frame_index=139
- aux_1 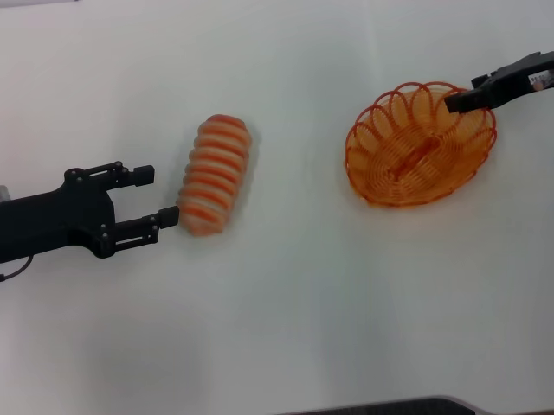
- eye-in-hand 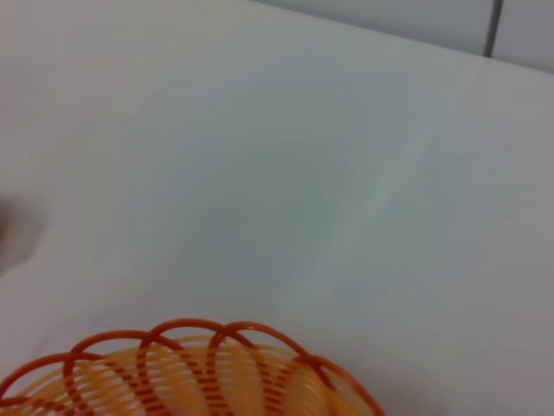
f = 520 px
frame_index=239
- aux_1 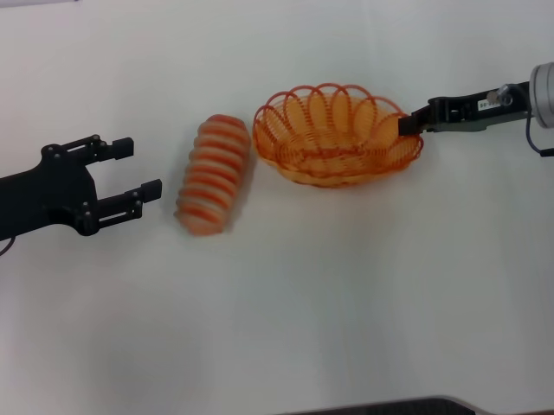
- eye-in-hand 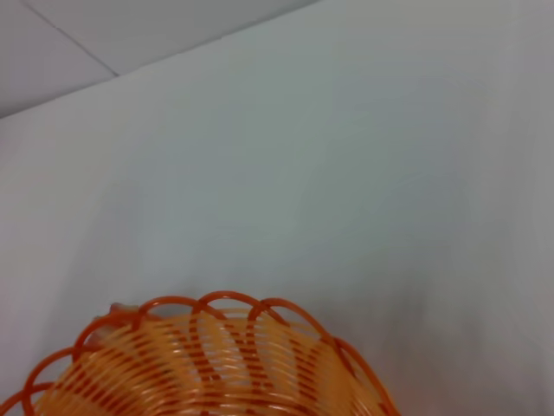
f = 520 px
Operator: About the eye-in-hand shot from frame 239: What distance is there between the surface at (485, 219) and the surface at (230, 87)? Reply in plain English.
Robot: Just about 25.3 cm.
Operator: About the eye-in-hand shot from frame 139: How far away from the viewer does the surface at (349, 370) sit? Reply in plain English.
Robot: It's about 24.4 cm away.
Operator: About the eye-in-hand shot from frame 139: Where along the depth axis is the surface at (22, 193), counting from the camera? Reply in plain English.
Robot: 34.1 cm from the camera.
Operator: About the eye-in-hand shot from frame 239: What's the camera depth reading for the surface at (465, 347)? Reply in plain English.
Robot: About 22.6 cm from the camera.
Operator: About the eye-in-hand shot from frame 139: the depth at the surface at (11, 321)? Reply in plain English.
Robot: Roughly 28.4 cm.
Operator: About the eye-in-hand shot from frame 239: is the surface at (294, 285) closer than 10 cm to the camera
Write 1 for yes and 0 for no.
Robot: 0
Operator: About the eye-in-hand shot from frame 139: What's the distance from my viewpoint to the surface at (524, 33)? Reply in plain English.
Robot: It's roughly 33.2 cm from the lens.
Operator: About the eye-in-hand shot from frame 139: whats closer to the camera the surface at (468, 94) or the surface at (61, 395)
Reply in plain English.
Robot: The closer one is the surface at (61, 395).
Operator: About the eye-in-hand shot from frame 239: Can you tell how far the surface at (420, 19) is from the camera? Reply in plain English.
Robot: About 33.7 cm from the camera.
